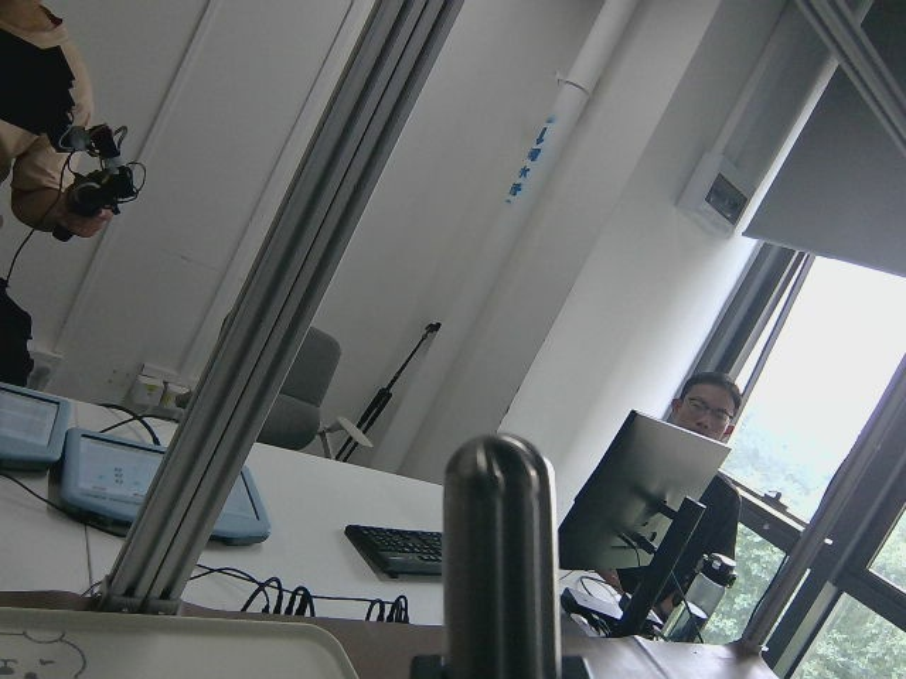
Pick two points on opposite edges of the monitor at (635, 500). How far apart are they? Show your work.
Actual size ≈ 31.5 cm
Opposite edges: (591, 569), (682, 428)
Apparent size = √((682 - 591)² + (569 - 428)²) = 168 px
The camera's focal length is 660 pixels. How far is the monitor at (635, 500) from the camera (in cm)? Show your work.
Distance from the camera = focal length × actual size / apparent size = 660 × 31.5 / 168 = 123.8 cm
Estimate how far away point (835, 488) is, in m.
1.268
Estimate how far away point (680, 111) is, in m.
2.431
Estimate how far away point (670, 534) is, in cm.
126.5
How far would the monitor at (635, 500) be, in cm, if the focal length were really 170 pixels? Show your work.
Distance from the camera = focal length × actual size / apparent size = 170 × 31.5 / 168 = 31.9 cm
